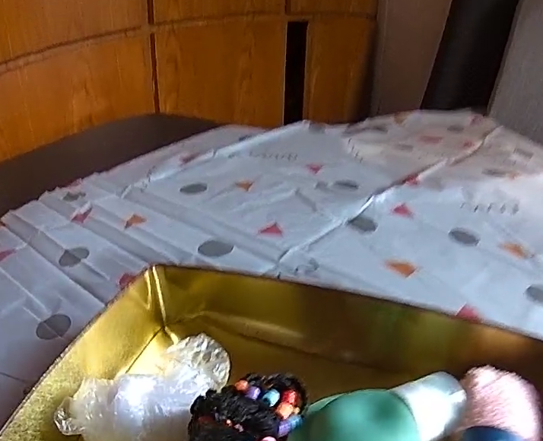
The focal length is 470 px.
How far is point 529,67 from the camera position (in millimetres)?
857

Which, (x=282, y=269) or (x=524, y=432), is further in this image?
(x=282, y=269)

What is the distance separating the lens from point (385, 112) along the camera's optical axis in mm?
1472

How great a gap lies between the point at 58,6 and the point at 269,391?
0.823m

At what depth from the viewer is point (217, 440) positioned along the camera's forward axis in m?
0.159

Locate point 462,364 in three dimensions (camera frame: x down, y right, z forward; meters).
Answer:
(0.081, 0.114, 0.251)

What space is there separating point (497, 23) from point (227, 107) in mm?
674

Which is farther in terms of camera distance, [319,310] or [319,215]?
[319,215]

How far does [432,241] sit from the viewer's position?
424 mm

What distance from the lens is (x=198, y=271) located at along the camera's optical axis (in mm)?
298

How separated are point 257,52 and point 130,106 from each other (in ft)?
1.164

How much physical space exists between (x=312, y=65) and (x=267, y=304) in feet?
3.430

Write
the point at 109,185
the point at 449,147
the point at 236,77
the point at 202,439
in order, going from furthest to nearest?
1. the point at 236,77
2. the point at 449,147
3. the point at 109,185
4. the point at 202,439

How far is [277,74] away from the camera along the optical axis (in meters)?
1.189

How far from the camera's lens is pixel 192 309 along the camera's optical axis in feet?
1.026

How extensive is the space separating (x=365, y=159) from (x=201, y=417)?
1.611 ft

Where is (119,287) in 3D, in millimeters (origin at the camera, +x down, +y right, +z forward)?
(49, -124, 368)

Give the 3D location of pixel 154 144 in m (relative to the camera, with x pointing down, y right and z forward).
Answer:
(-0.125, -0.177, 0.706)

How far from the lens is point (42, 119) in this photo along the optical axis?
80.0 cm

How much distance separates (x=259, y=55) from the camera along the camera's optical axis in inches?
44.38

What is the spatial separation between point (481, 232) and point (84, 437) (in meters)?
0.401

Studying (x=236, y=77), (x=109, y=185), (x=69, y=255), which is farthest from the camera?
(x=236, y=77)

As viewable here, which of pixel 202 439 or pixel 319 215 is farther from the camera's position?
pixel 319 215
